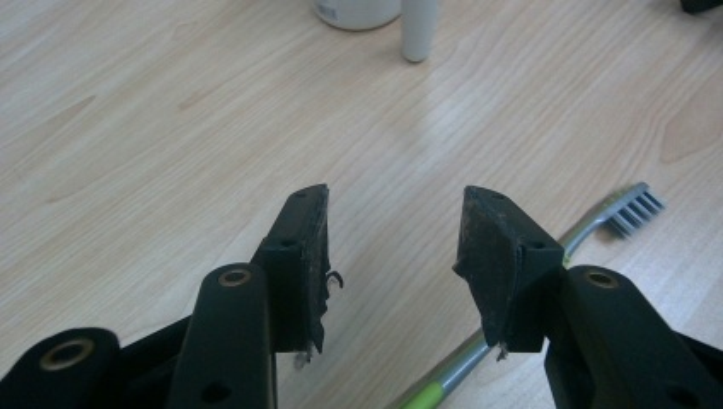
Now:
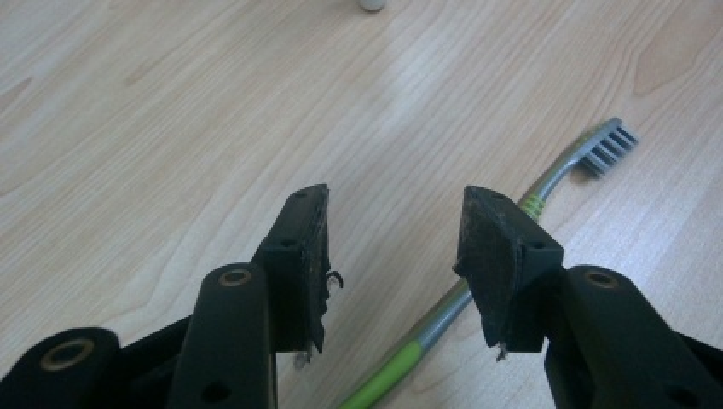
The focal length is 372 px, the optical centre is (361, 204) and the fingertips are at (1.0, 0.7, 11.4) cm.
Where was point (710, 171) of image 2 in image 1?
out of view
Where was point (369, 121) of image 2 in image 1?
[404, 164]
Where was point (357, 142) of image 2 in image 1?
[392, 182]
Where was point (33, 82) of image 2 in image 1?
[95, 100]
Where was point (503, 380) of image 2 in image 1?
out of view
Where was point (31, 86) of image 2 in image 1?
[93, 103]
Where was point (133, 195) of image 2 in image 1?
[175, 212]
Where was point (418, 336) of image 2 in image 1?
[440, 377]
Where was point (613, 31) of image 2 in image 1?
[641, 100]
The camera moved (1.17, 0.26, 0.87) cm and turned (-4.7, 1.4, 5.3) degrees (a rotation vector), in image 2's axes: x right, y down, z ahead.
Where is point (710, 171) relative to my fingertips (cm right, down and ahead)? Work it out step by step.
In image 1: out of view, so can't triangulate
Depth: about 16.6 cm
Right of the camera = (x - centre x) * depth / focal length = (710 - 361) * 16.6 / 372 = 15.6 cm
Down from the camera = (y - centre y) * depth / focal length = (171 - 204) * 16.6 / 372 = -1.5 cm
Offset = (right, down, depth) - fingertips = (15.6, -1.5, 16.6) - (1.0, 0.7, 11.4) = (14.6, -2.2, 5.2) cm
Between the fingers? no
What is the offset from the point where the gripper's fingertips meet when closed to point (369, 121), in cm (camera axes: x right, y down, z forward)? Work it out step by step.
In image 1: (404, 164)
Lens distortion: small
Corrected for the turn = (404, 164) rotated by (4.7, -1.4, -5.3) degrees = (390, 130)
Shift in x = 390 - 369 = 21 px
Pixels from centre = 390 - 361 = 29 px
Depth = (focal length * move right - pixels from centre * move ahead) / shift = (372 * 1.17 - 29 * 0.87) / 21 = (435.24 - 25.23) / 21 = 410.01 / 21 = 19.5 cm
Right of the camera = (x - centre x) * depth / focal length = (369 - 361) * 19.5 / 372 = 0.4 cm
Down from the camera = (y - centre y) * depth / focal length = (121 - 204) * 19.5 / 372 = -4.4 cm
Offset = (right, down, depth) - fingertips = (0.4, -4.4, 19.5) - (1.0, 0.7, 11.4) = (-0.6, -5.1, 8.1) cm
Between the fingers? no
